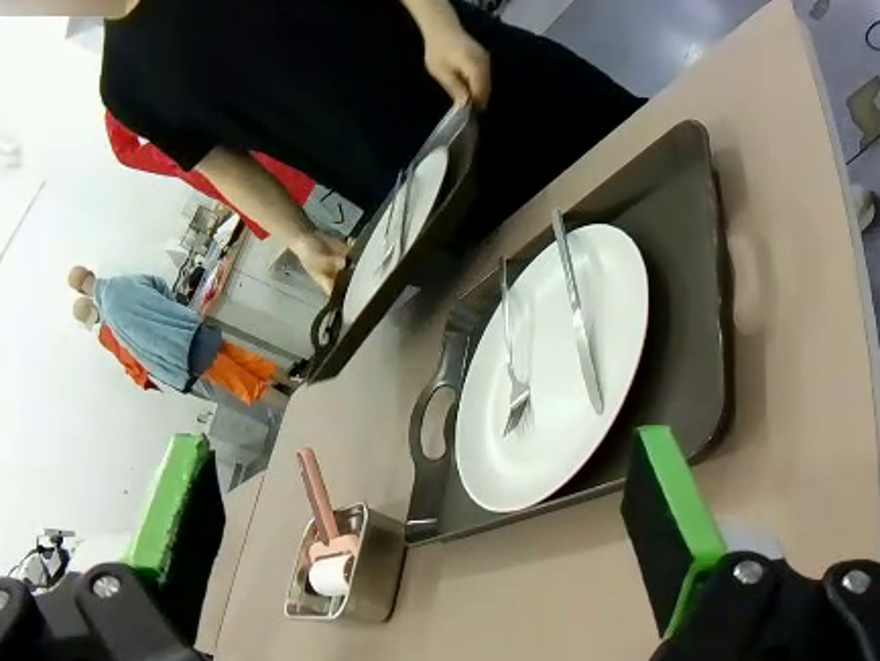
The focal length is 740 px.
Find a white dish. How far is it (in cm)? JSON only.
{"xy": [515, 470], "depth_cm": 57.8}
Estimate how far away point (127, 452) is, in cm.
448.1
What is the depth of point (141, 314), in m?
3.935
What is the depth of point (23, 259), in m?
4.574
